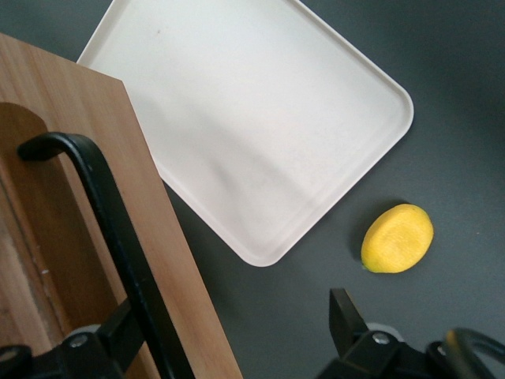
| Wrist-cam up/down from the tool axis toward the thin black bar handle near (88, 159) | Up |
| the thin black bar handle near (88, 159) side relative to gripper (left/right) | Left |
